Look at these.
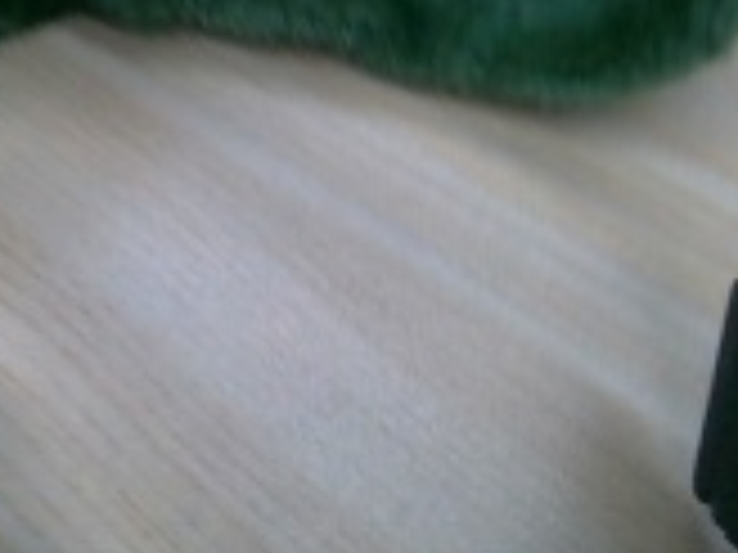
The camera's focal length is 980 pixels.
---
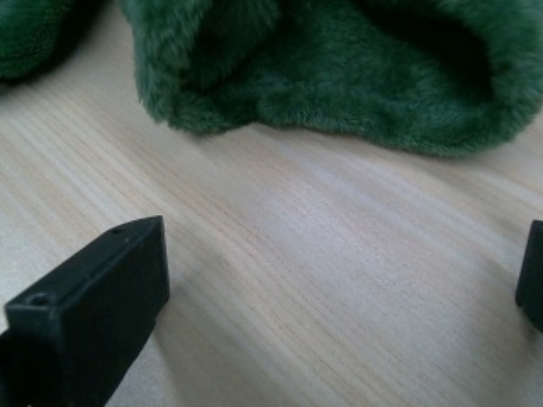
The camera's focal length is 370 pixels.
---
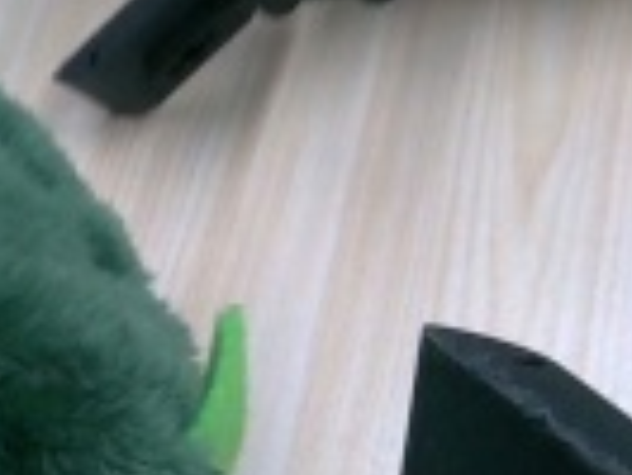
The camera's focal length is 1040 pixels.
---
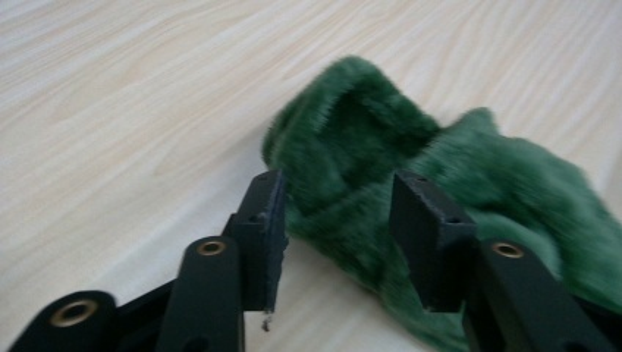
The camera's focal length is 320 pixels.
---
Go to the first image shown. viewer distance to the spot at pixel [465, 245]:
0.120 m
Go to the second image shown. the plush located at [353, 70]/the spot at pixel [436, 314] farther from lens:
the plush located at [353, 70]
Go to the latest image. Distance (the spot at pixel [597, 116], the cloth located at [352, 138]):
0.196 m
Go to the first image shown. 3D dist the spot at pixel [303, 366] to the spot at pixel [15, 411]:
0.032 m
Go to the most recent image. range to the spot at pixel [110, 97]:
0.195 m
